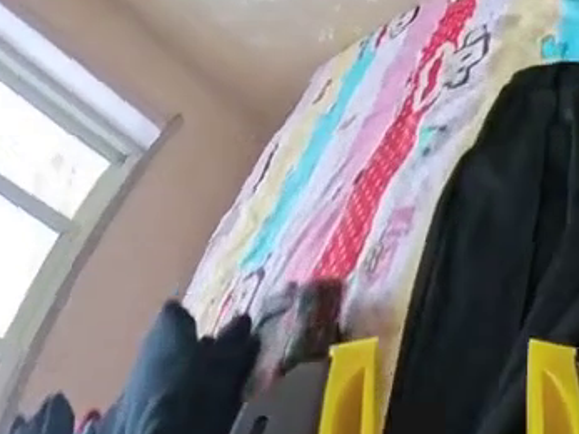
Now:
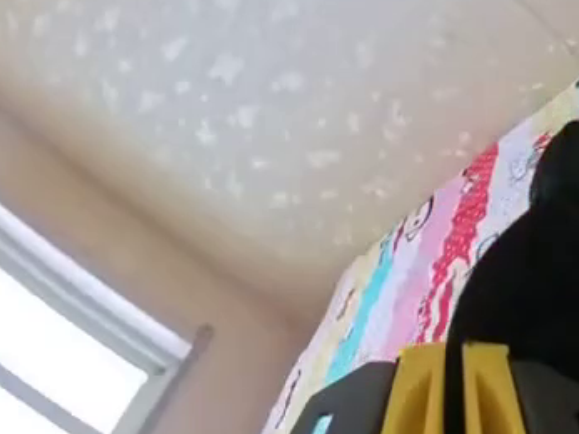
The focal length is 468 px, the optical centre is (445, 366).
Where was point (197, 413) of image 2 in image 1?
[161, 190]
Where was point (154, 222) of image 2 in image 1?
[133, 11]
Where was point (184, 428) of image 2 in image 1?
[148, 203]
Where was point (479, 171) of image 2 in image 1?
out of view
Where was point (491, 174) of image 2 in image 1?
out of view
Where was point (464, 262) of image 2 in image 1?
[452, 45]
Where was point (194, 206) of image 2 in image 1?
out of view
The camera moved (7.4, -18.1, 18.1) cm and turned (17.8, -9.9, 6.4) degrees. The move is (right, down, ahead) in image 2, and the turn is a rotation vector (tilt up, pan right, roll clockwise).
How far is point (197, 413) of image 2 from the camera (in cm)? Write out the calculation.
In image 1: (161, 190)
Lens distortion: too large to triangulate
Depth ≈ 135.6 cm
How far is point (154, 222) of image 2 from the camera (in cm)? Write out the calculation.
In image 1: (133, 11)
Lens distortion: too large to triangulate
Depth ≈ 141.6 cm
